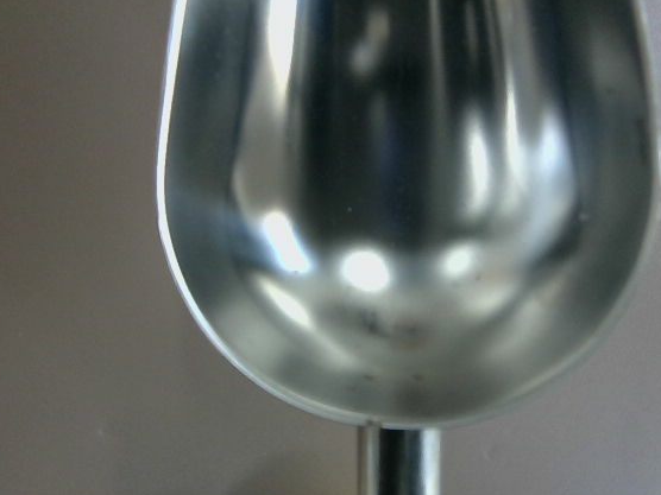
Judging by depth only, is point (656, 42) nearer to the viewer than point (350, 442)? yes
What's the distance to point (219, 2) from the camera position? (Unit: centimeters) 13.8 centimeters
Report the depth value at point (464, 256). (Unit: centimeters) 14.4 centimeters
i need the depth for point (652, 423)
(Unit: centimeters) 28.6 centimeters
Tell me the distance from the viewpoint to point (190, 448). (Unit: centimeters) 24.7 centimeters
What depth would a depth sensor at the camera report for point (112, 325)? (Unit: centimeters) 22.5 centimeters
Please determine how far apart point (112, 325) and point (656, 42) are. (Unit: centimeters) 25.2 centimeters
